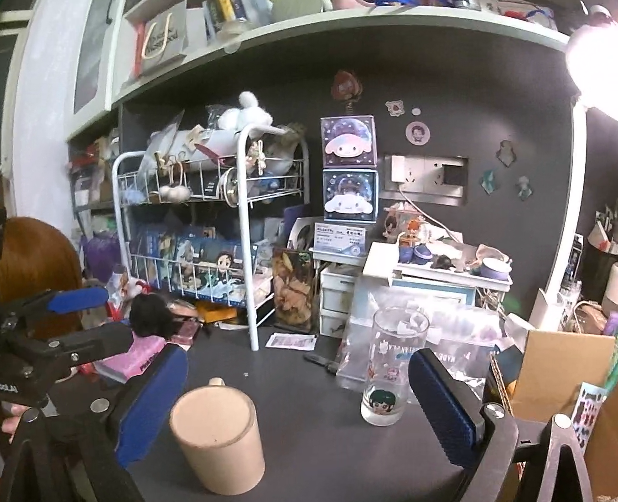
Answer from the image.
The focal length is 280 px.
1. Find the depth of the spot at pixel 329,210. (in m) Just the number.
0.451
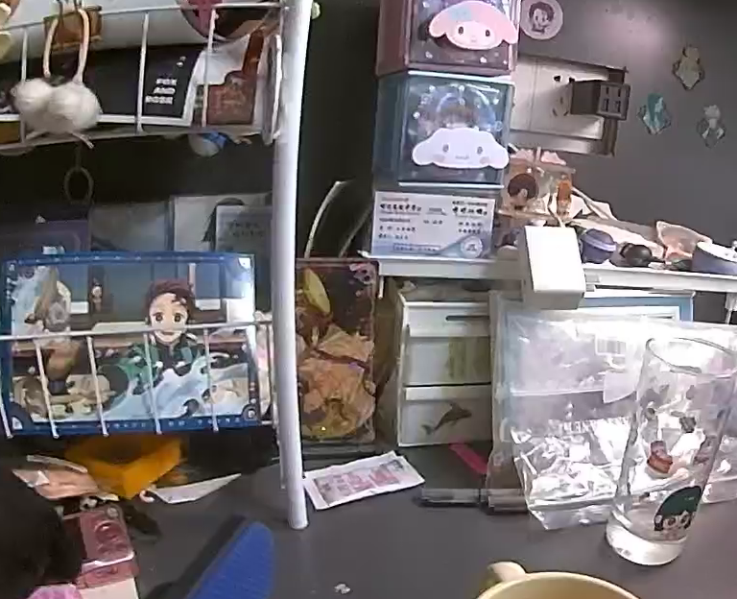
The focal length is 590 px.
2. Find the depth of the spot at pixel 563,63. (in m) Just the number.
0.563
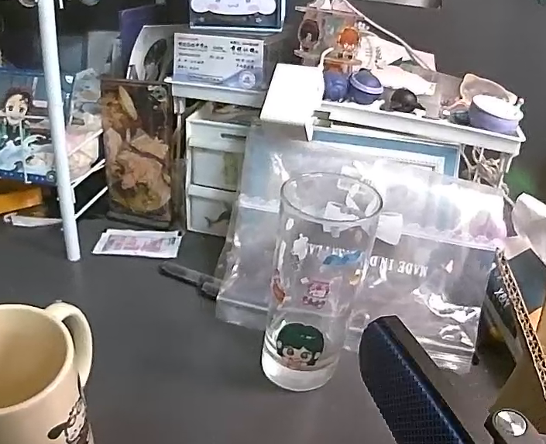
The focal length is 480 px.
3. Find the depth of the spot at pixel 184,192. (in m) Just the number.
0.479
